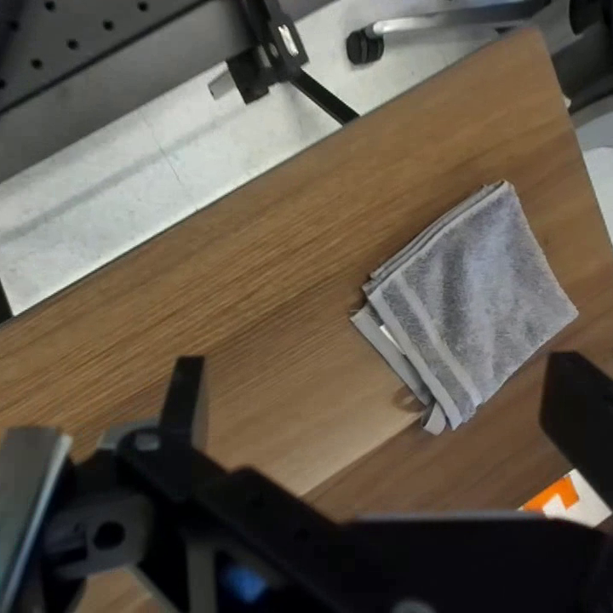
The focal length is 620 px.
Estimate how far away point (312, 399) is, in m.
0.638
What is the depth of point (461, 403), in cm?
63.2
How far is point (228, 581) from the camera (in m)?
0.100
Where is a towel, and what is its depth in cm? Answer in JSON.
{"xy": [477, 298], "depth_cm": 61.6}
